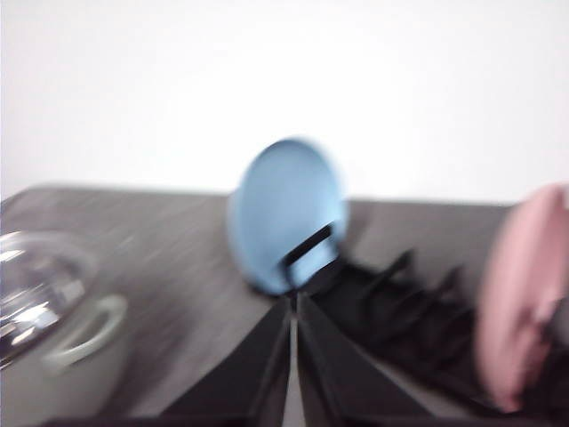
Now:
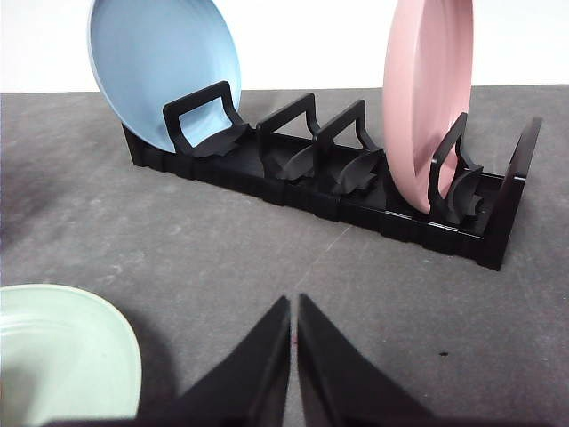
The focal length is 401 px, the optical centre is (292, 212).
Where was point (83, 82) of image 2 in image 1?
[205, 185]
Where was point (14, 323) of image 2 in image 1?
out of view
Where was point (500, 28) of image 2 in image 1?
out of view
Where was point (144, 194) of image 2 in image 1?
hidden
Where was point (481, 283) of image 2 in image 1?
out of view
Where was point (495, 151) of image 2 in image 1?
out of view
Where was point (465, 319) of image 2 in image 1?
out of view
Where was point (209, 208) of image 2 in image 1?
hidden
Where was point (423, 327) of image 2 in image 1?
out of view
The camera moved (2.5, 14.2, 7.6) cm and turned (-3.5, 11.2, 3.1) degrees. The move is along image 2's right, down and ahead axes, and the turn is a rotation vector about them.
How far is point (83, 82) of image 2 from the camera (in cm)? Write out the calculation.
Match in image 1: (205, 185)
Lens distortion: small
Without the rotation = (205, 185) rotated by (3.5, -11.2, -3.1) degrees = (115, 165)
Disparity in y = 165 - 82 = 83 px
Pixels from centre = 165 - 212 = -47 px
Depth = (focal length * move down - pixels from centre * move ahead) / disparity = (401 * 14.2 - (-47) * 7.6) / 83 = (5694.2 - (-357.2)) / 83 = 6051.4 / 83 = 72.9 cm
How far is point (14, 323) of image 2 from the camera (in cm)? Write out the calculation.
Match in image 1: out of view, so can't triangulate
Estimated depth ≈ 26.6 cm
